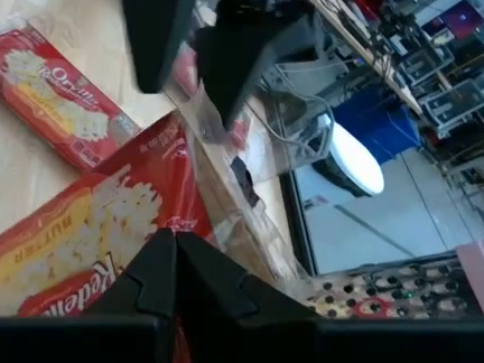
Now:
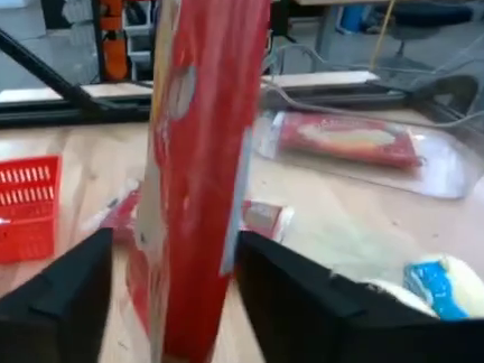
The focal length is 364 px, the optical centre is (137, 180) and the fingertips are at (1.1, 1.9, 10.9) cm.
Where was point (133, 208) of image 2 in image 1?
[9, 52]
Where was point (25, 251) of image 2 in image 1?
out of view
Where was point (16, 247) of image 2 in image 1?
out of view
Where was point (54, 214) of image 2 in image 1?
out of view
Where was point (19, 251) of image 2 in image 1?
out of view
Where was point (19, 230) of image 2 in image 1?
out of view
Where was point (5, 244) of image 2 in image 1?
out of view
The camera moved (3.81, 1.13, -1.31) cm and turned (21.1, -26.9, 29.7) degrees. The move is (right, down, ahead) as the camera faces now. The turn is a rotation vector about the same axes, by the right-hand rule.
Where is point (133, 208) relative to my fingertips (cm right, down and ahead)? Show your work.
Same point in image 1: (9, 52)
Lens distortion: small
Corrected for the turn = (9, 52) rotated by (-21.1, 26.9, -29.7) degrees = (172, 221)
Disparity in x = 172 − 133 = 39 px
Pixels from centre = 172 − 137 = 35 px
Depth = (focal length × move right − pixels from centre × move ahead) ÷ disparity = (364 × 3.81 − 35 × (-1.31)) ÷ 39 = (1386.84 − (-45.85)) ÷ 39 = 1432.69 ÷ 39 = 36.7 cm
Right of the camera = (x − centre x) × depth ÷ focal length = (133 − 137) × 36.7 ÷ 364 = -0.4 cm
Down from the camera = (y − centre y) × depth ÷ focal length = (208 − 180) × 36.7 ÷ 364 = 2.8 cm
Offset = (right, down, depth) − fingertips = (-0.4, 2.8, 36.7) − (1.1, 1.9, 10.9) = (-1.5, 0.9, 25.8) cm
Would closing now pinch that exact spot? no
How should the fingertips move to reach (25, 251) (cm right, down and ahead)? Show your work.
Same point in image 1: out of view, so can't triangulate
Depth ≈ 33.8 cm
Right of the camera = (x − centre x) × depth ÷ focal length = (25 − 137) × 33.8 ÷ 364 = -10.4 cm
Down from the camera = (y − centre y) × depth ÷ focal length = (251 − 180) × 33.8 ÷ 364 = 6.6 cm
Offset = (right, down, depth) − fingertips = (-10.4, 6.6, 33.8) − (1.1, 1.9, 10.9) = (-11.5, 4.7, 22.9) cm
Would closing now pinch that exact spot? no
